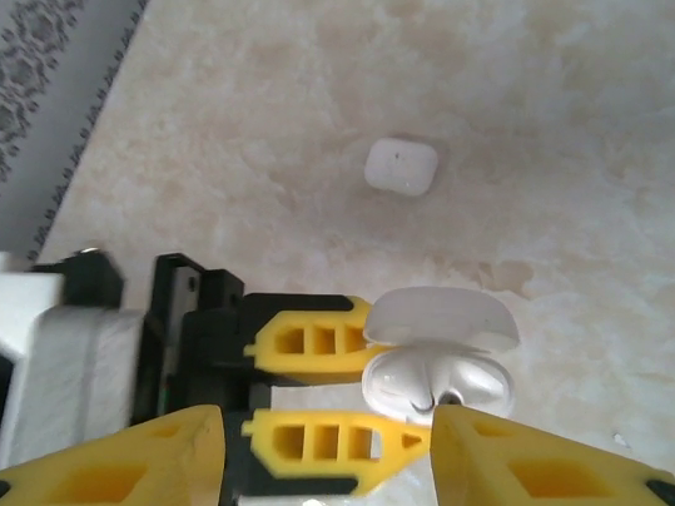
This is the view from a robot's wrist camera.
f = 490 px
the marbled table located at (x=575, y=88) distance from lens: 39 centimeters
pixel (x=41, y=44) or pixel (x=575, y=423) nearer camera: pixel (x=575, y=423)
pixel (x=112, y=330) range from camera: 11 centimeters
